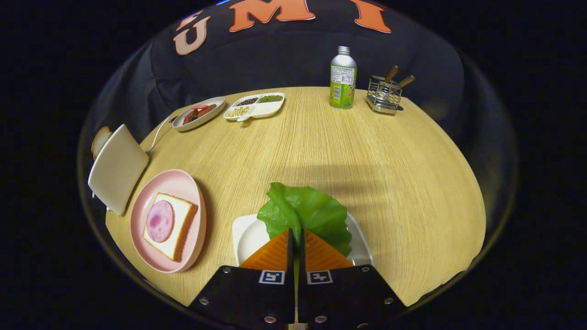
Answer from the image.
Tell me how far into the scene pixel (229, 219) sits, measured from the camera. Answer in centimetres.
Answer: 18
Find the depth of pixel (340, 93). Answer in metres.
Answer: 0.29
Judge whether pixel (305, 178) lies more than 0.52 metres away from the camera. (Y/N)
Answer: N
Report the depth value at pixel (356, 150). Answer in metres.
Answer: 0.24
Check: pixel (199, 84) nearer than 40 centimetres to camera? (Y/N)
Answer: N
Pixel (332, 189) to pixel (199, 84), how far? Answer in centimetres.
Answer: 92
